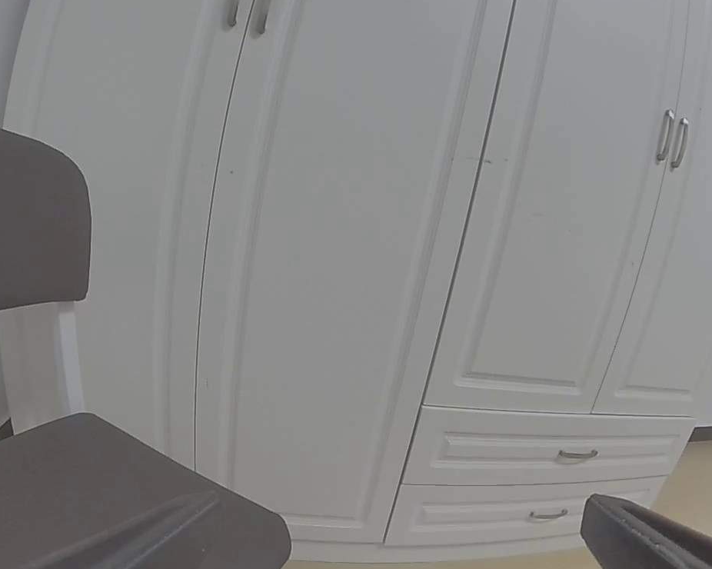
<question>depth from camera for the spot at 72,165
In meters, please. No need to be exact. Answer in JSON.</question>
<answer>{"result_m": 0.44}</answer>
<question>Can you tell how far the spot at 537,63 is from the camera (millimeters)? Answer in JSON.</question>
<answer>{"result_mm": 578}</answer>
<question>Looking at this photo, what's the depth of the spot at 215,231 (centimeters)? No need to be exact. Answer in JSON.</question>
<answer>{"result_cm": 60}</answer>
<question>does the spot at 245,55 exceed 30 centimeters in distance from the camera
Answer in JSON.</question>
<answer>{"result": true}</answer>
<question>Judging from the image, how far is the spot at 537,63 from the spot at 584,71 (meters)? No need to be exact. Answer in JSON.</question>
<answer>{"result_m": 0.10}</answer>
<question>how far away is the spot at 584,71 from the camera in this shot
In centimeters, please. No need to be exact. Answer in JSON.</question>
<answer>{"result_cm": 59}</answer>
